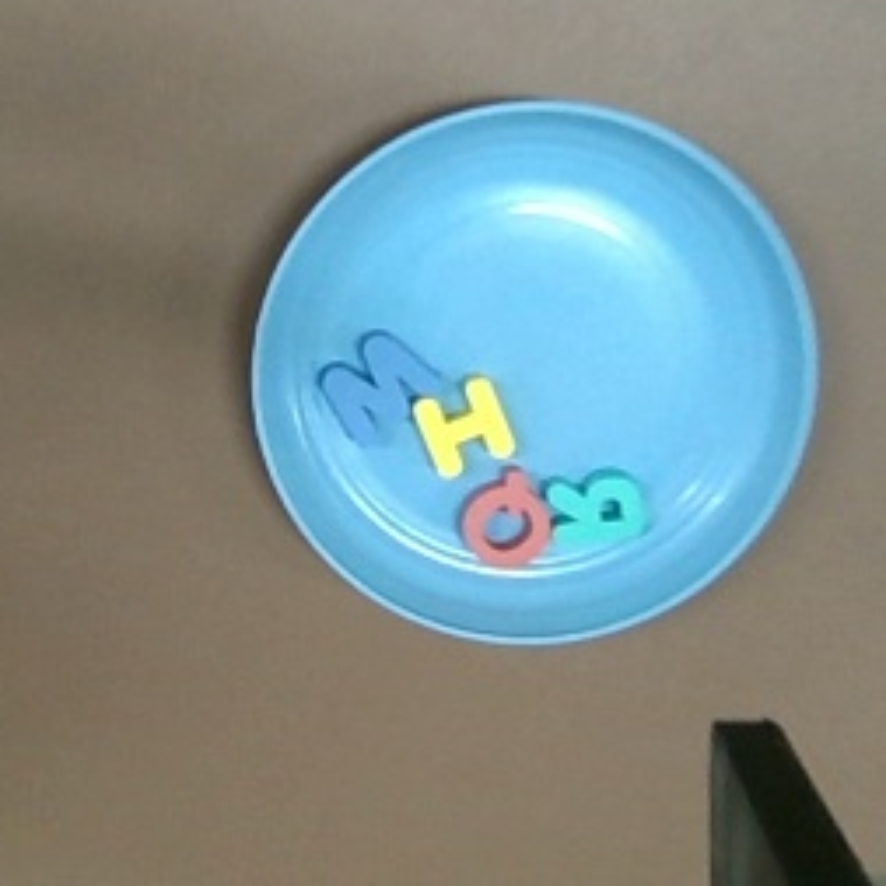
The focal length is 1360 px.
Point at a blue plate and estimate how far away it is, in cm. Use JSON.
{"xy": [541, 330], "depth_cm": 48.8}
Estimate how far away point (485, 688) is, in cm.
51.8
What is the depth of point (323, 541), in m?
0.482
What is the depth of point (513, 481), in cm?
49.4
